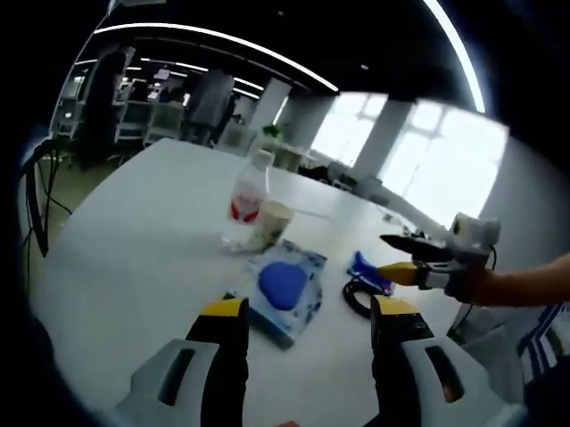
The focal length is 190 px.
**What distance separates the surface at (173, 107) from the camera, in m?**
~1.664 metres

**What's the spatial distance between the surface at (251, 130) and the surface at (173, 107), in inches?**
~40.6 inches

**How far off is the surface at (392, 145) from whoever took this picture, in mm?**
~2609 millimetres

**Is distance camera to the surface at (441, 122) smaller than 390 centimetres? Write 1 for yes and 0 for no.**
1

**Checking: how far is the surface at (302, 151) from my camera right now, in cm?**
~356.3 centimetres

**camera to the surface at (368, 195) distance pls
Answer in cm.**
~219.2 centimetres

